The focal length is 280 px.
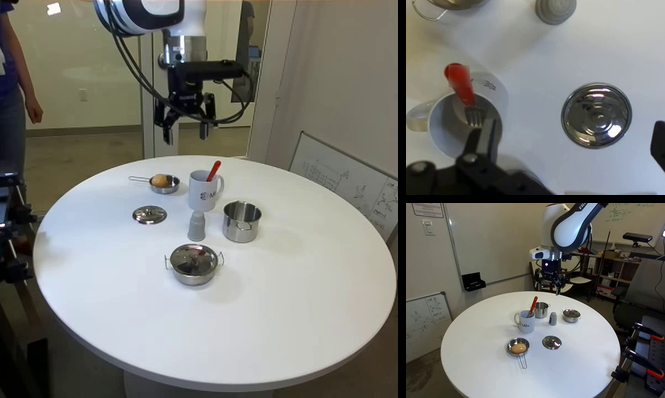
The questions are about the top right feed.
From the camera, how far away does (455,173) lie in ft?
0.37

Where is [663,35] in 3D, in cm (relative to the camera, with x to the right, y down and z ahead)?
(16.5, -8.1, 37.8)

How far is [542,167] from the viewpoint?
16.54 inches

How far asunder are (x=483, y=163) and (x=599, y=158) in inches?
13.13

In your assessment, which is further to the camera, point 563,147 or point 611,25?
point 563,147

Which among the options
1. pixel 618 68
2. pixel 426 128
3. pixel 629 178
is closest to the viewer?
pixel 426 128

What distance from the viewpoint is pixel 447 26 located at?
1.199ft

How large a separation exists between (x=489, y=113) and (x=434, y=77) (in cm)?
10.1

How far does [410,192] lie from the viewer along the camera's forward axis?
94 mm

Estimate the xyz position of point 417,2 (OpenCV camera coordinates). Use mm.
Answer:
(-151, -121, 356)

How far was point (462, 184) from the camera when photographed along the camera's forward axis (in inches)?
4.35

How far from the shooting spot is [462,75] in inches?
8.32

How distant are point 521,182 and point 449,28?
1.033 feet

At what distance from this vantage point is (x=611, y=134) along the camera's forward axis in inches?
16.05

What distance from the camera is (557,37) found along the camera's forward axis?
37.3 cm

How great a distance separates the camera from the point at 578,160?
41.9 centimetres

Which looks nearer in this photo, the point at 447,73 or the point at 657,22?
the point at 447,73

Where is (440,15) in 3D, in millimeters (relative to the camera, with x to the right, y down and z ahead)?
(-121, -104, 358)

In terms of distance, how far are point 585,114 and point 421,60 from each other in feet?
0.77

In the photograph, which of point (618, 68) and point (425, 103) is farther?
point (618, 68)

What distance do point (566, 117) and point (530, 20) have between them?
0.14 meters

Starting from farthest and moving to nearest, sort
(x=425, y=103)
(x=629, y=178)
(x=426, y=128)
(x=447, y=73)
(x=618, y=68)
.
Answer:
(x=629, y=178) → (x=618, y=68) → (x=425, y=103) → (x=426, y=128) → (x=447, y=73)

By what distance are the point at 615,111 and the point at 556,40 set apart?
12.7 centimetres
